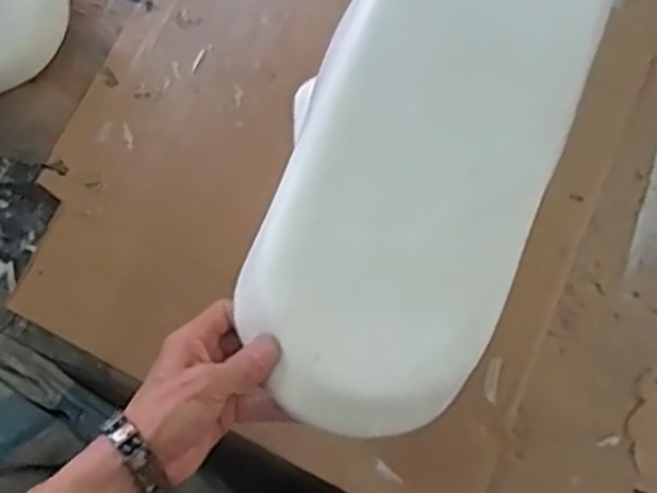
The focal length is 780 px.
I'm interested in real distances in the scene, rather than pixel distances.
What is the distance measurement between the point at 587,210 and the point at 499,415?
0.225 meters

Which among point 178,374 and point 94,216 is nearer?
point 178,374

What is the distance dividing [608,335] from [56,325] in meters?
0.531

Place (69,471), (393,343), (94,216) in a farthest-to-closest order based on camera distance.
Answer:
(94,216), (393,343), (69,471)

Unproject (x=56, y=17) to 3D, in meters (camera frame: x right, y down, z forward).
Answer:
(-0.287, -0.243, 0.770)

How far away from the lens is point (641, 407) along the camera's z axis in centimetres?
81.1

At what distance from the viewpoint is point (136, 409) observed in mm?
502

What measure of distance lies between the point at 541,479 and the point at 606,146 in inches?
13.21

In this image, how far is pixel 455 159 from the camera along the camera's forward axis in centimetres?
51.0

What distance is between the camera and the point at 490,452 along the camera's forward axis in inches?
30.43

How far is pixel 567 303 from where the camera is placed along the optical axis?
81.8 centimetres

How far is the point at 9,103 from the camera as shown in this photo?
0.777 metres

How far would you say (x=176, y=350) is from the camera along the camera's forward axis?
0.527 meters

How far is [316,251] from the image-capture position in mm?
526

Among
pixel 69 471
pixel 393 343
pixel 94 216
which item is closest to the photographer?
pixel 69 471

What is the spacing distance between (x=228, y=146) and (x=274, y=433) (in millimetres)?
288

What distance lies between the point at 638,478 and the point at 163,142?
54.4 cm

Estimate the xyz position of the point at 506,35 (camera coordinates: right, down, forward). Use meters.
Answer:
(0.105, -0.130, 0.498)

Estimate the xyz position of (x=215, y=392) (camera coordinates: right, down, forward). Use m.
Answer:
(-0.075, 0.094, 0.509)

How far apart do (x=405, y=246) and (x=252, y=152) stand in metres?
0.329

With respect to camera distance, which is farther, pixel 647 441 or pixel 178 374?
pixel 647 441

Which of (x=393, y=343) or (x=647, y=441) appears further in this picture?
(x=647, y=441)

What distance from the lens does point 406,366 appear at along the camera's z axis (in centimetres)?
52.4
